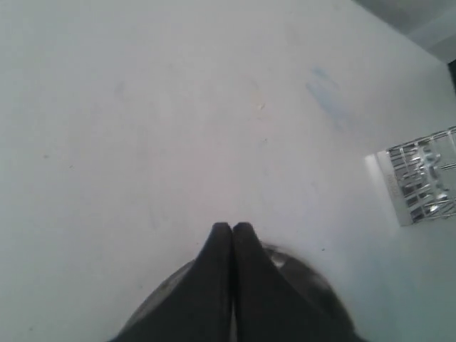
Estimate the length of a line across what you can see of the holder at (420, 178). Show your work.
True size: about 10.5 cm
Edge pixels: (415, 140), (441, 217)
Size in the image = sqrt((441 - 415)^2 + (217 - 140)^2) = 81 px
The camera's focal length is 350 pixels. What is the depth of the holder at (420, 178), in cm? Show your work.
Distance from the camera = focal length * true size / size in the image = 350 * 10.5 / 81 = 45.4 cm
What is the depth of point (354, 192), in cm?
40.8
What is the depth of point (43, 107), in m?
0.221
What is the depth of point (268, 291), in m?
0.077
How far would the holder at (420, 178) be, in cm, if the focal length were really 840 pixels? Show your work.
Distance from the camera = focal length * true size / size in the image = 840 * 10.5 / 81 = 108.9 cm
